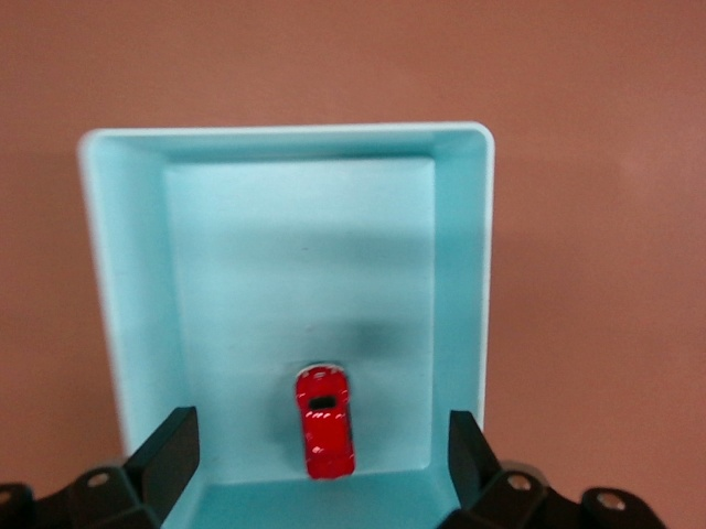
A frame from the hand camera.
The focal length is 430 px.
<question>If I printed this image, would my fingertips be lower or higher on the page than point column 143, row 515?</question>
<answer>Higher</answer>
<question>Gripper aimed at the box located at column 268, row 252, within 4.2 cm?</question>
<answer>No</answer>
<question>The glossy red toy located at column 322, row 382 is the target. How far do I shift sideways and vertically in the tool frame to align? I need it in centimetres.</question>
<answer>Left: 1.5 cm; down: 6.0 cm</answer>
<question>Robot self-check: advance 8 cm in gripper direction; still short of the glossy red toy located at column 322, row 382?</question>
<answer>Yes</answer>
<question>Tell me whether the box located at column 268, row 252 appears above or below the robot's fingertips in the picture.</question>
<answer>Above</answer>
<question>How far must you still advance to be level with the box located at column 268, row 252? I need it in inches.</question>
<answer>8.0 in</answer>
